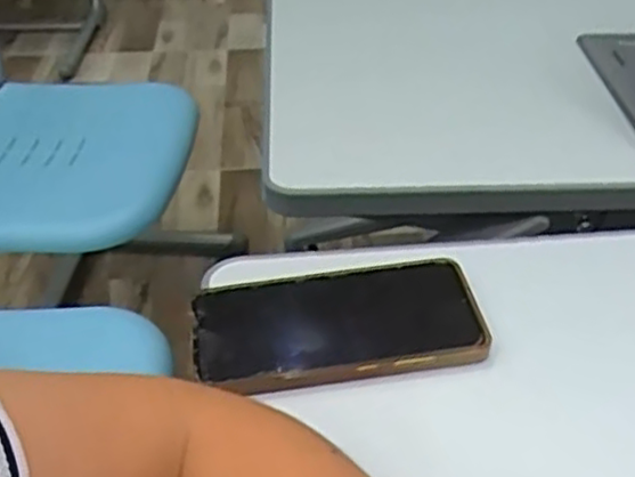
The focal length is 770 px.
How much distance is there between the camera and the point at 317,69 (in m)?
1.048

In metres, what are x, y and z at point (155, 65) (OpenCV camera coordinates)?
(-0.392, -0.419, 1.864)

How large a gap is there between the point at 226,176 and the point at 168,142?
41.4 centimetres

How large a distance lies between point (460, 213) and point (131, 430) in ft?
1.065

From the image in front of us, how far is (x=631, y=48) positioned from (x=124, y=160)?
2.509 ft

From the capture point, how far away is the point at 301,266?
469mm

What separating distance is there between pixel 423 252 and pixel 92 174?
796 mm

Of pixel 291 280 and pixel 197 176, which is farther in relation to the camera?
pixel 197 176

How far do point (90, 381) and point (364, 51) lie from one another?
0.839 metres

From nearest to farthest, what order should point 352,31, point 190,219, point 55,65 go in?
point 352,31 → point 190,219 → point 55,65

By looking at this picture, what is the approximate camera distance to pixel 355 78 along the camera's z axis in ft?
3.599

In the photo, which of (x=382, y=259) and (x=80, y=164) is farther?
(x=80, y=164)

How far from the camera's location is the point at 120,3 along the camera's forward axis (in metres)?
1.977

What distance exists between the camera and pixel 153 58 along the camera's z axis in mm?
1856

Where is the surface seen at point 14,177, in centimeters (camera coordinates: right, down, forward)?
(-43.8, -8.8, 111.3)

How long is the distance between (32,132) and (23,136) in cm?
1.4

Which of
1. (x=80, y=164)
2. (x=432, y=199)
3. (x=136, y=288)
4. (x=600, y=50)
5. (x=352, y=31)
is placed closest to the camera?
(x=432, y=199)

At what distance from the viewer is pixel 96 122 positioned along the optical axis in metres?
1.132

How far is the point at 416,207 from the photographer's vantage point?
21.16 inches

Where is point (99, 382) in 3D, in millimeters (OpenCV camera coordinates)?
(-85, 56, 301)

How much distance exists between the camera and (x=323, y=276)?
457 mm

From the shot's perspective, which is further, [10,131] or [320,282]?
[10,131]

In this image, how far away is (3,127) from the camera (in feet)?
3.626
